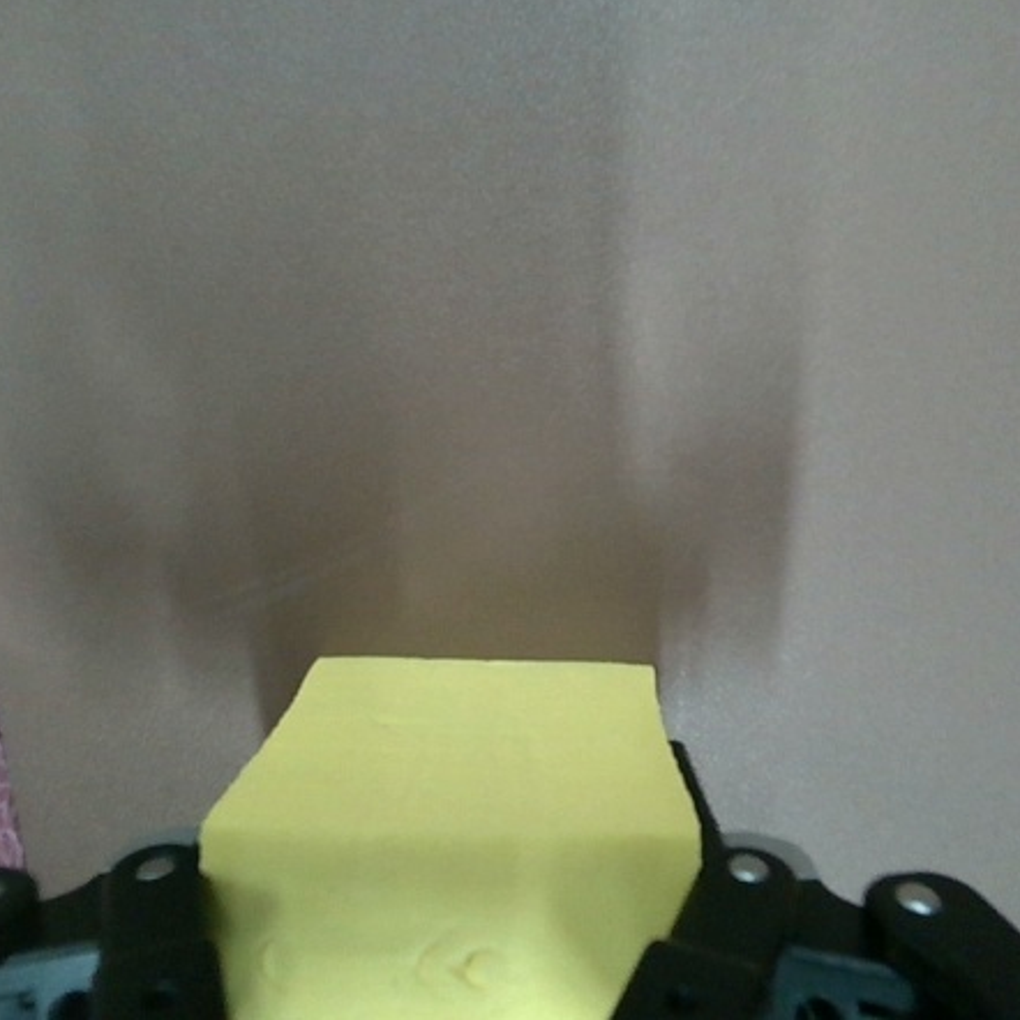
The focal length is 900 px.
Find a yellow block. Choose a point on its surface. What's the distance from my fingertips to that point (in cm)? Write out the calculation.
Where the fingertips would meet: at (477, 814), depth ≈ 16.4 cm
Yellow block: at (451, 841), depth ≈ 11.3 cm
Ahead = object depth - fingertip depth = 11.3 - 16.4 = -5.1 cm
Right of the fingertips ≈ 0.0 cm
Down from the fingertips ≈ -1.6 cm
Distance = √(ahead² + right² + down²) = √((-5.1)² + 0.0² + (-1.6)²) = 5.3 cm
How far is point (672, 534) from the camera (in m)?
0.157
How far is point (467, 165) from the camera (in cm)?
14.3
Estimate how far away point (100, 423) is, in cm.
15.2
